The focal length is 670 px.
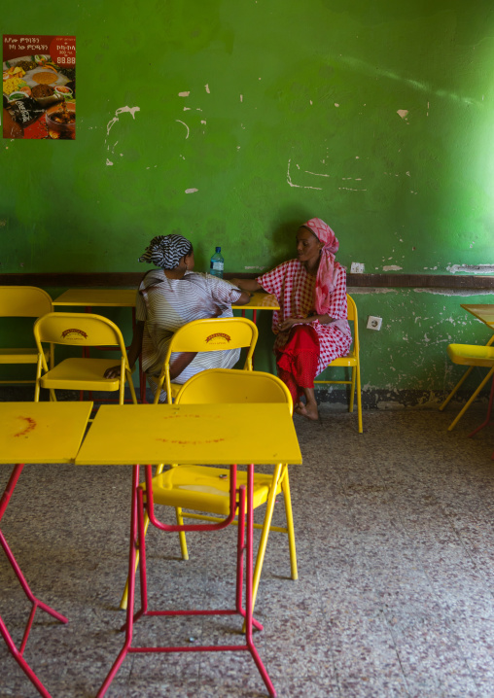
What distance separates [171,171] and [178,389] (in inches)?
62.7

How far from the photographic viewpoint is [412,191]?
14.9 feet

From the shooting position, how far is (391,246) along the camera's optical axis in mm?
4594

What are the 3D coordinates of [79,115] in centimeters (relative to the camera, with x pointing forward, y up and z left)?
(432, 150, 108)

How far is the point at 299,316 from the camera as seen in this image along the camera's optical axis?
4566mm

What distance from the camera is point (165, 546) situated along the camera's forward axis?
2846mm

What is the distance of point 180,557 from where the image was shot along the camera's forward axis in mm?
2764

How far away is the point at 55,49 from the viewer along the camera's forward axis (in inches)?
167

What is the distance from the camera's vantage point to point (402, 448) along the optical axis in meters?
4.00

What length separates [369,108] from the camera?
441 cm

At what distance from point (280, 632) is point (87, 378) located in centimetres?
187

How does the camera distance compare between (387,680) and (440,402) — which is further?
(440,402)

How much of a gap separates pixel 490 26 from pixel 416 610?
371 cm

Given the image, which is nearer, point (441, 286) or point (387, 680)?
point (387, 680)

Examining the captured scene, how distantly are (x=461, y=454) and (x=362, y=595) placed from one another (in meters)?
1.67

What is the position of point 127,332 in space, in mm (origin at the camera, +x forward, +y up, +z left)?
(4648, 111, 824)

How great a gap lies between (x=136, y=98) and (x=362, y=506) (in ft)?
9.48

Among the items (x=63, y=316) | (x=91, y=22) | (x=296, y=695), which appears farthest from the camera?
(x=91, y=22)

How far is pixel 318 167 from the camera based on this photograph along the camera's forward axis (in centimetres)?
447

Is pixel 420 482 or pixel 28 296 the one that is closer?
pixel 420 482

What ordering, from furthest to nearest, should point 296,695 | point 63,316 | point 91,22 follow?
point 91,22 → point 63,316 → point 296,695

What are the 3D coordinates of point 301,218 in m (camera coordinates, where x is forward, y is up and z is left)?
(4.54, 0.88, -0.37)

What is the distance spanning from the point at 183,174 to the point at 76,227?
0.80 meters
